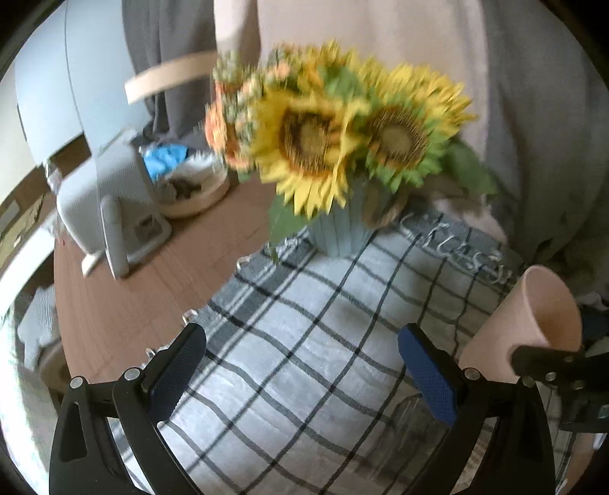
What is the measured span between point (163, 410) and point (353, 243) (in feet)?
0.972

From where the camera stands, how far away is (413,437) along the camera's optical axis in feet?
0.581

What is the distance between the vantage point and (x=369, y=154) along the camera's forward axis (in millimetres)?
139

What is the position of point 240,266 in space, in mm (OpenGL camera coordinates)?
(-91, -12, -334)

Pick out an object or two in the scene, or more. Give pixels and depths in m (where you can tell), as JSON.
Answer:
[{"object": "cloth", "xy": [304, 323], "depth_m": 0.276}, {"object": "wooden table", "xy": [125, 304], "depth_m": 0.291}, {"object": "round tray", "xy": [194, 186], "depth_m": 0.416}, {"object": "cup", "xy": [529, 323]}]

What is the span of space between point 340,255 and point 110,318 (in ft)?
1.262

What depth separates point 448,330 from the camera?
0.257 meters

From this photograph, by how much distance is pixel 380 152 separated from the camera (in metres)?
0.140

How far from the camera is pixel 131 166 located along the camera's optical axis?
24.8 cm

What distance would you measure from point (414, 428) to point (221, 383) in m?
0.223

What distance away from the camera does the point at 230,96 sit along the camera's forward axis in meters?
0.163

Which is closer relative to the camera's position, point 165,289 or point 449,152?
point 449,152

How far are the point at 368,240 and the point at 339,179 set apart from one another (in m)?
0.233

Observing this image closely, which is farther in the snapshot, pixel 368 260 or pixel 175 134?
pixel 175 134

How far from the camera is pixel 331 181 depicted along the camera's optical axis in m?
0.155

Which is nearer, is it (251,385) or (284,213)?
(284,213)

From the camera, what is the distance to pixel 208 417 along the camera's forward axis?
19.8 centimetres

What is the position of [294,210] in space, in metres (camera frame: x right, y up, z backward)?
(-0.007, 0.039, -0.188)
